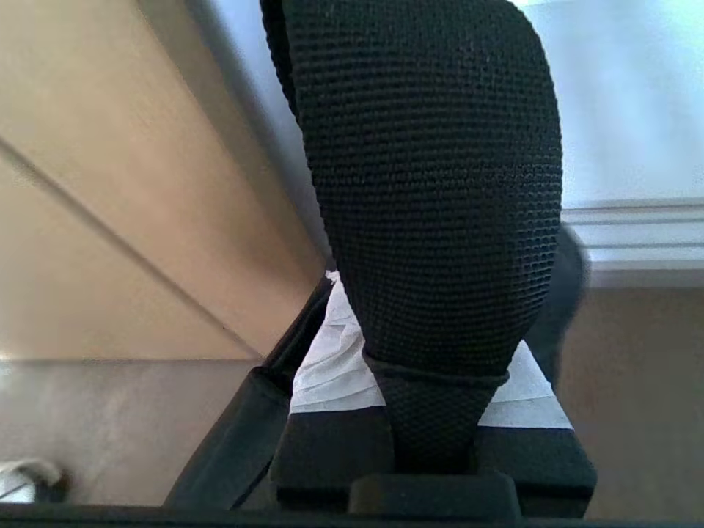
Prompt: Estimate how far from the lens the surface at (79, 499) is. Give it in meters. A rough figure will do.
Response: I'd say 0.69 meters.

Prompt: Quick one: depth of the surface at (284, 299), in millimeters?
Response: The depth is 532 millimeters.

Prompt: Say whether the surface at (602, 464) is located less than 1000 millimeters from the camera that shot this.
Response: yes

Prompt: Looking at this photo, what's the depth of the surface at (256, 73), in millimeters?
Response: It's 317 millimeters away.

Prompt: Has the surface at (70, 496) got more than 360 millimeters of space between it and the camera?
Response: yes

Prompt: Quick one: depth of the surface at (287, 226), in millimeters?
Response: 414 millimeters.

